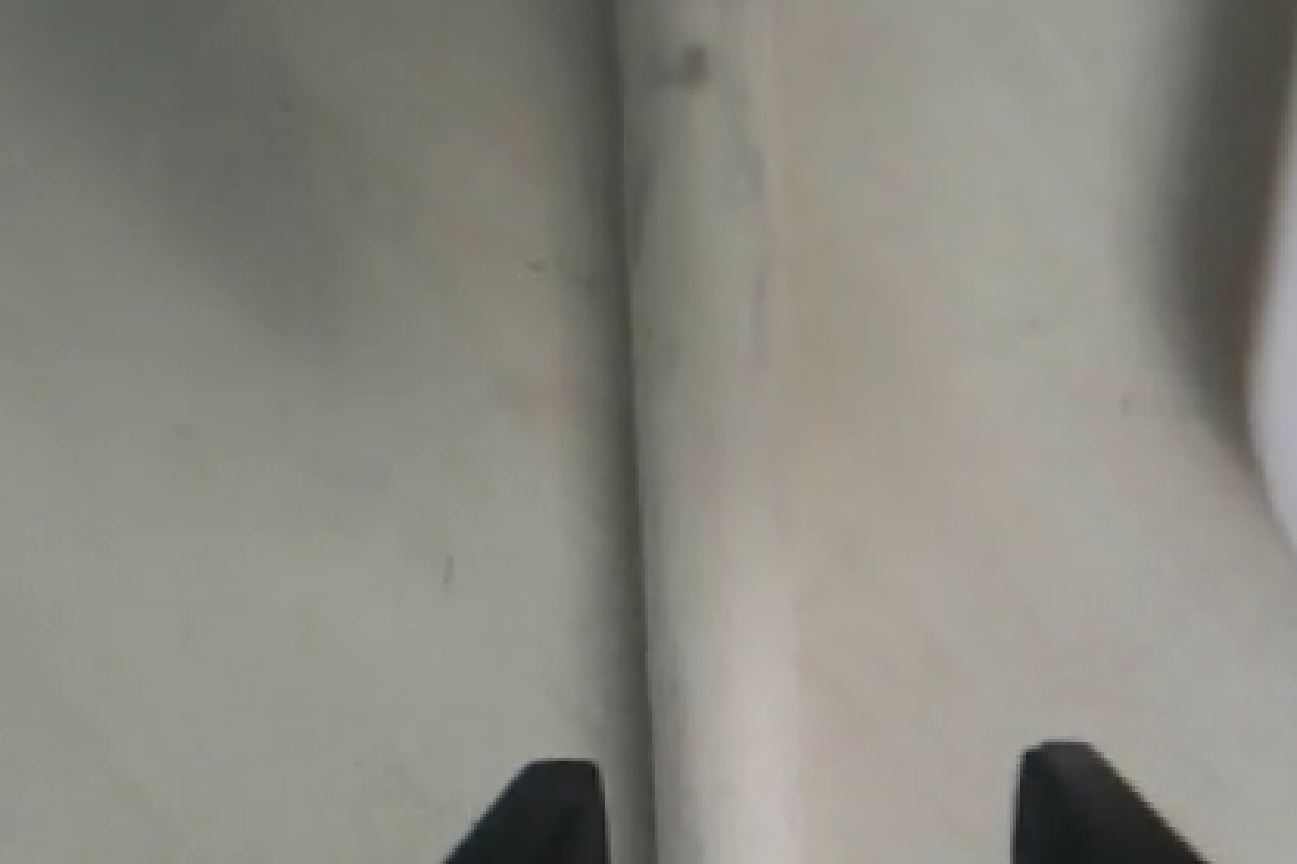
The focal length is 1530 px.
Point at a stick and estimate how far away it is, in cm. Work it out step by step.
Position in the image: (706, 538)
Opposite edges: (642, 504), (779, 500)
Size in pixels = √((779 − 642)² + (504 − 500)²) = 137 px
Real size ≈ 1.3 cm
Distance = focal length × real size / size in pixels = 1530 × 1.3 / 137 = 14.5 cm
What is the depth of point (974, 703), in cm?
15.6
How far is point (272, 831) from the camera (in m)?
0.161
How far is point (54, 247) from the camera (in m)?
0.150
